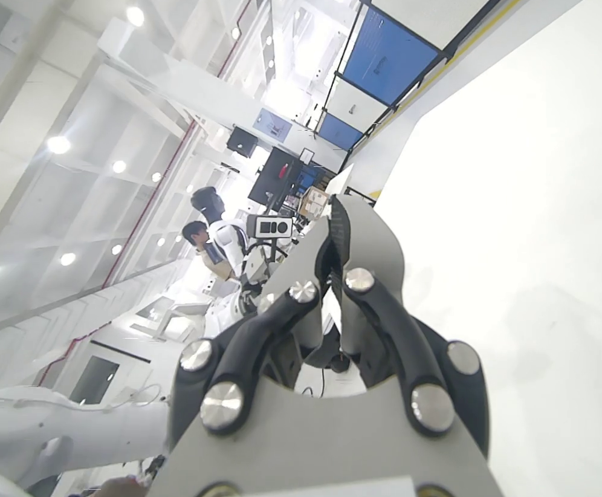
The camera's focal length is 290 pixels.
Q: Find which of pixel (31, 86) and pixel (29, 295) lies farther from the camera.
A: Pixel (29, 295).
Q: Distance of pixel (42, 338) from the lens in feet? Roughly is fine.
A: About 17 feet.
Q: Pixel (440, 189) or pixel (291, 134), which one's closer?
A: Pixel (440, 189).
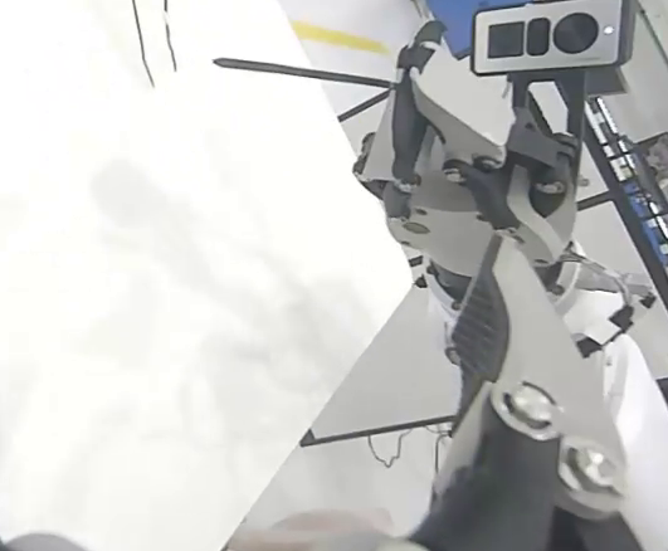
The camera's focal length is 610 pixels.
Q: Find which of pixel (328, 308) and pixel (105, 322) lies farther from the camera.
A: Pixel (328, 308).
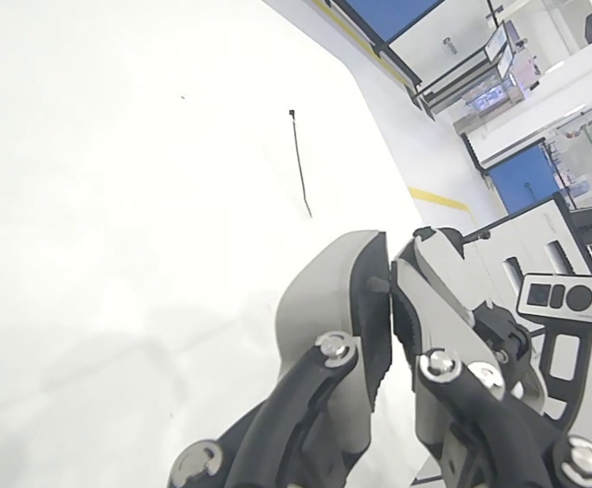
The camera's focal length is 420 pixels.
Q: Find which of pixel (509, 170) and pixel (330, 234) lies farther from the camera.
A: Pixel (509, 170).
